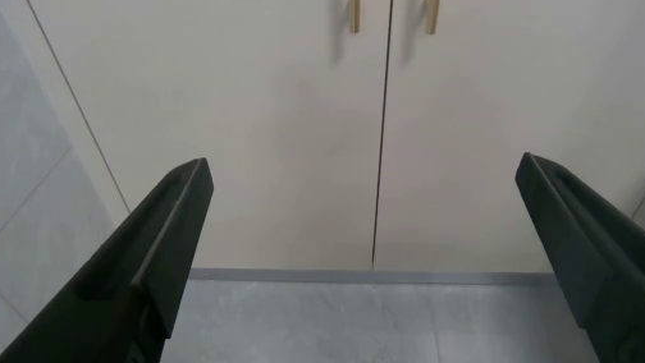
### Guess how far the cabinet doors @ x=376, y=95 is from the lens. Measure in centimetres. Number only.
54.1

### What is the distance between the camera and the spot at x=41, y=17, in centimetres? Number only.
47.7

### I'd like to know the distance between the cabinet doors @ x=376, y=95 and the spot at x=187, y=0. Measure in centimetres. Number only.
24.6

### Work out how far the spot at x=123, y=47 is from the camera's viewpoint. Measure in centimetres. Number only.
50.1

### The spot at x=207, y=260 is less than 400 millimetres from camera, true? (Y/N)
N.

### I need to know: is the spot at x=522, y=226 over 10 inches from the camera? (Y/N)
Y.

